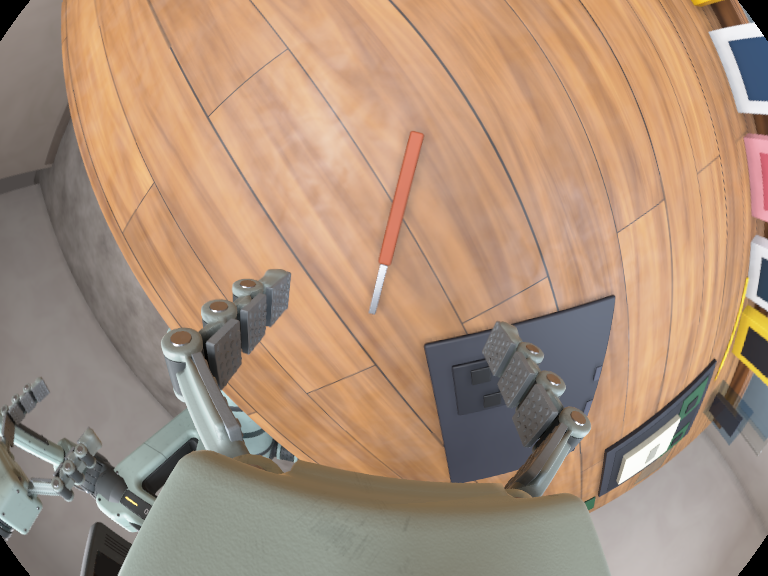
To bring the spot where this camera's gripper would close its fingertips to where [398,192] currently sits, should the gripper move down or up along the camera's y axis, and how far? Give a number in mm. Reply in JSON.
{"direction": "up", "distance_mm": 107}

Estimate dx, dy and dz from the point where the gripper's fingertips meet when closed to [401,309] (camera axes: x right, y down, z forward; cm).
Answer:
(1.5, 1.0, 16.1)

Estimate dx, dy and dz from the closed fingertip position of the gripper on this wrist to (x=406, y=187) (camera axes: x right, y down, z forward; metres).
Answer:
(0.017, -0.112, 0.104)

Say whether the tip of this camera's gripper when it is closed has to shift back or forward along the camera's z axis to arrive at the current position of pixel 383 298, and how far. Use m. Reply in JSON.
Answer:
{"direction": "forward", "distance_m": 0.157}

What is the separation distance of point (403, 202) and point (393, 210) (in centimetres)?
1.3

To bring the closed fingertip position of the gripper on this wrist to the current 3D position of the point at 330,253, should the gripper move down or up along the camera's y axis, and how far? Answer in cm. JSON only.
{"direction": "up", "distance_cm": 5.2}

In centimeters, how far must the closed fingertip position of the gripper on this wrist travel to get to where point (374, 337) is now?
18.3

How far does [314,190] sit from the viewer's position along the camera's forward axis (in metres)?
0.262

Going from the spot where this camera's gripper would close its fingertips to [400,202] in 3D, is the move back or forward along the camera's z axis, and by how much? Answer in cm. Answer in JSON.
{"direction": "forward", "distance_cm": 11.0}

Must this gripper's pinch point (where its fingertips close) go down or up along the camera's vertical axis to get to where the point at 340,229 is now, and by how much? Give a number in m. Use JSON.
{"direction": "up", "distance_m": 0.075}

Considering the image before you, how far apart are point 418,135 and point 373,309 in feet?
0.622

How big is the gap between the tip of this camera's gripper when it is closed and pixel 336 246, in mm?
158

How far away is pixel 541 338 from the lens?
309 mm

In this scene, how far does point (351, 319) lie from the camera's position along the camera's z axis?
1.043 feet

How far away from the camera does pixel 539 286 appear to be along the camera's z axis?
11.45 inches

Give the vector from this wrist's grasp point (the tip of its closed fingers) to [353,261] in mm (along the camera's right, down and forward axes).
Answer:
(-37, -43, 141)

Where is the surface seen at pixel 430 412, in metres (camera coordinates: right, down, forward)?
(0.069, 0.184, 0.374)

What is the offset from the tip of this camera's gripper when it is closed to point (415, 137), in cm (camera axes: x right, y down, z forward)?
(2.5, -15.7, 8.4)

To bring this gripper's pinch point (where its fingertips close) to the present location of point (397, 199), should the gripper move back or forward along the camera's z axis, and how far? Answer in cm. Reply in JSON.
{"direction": "forward", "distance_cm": 10.9}
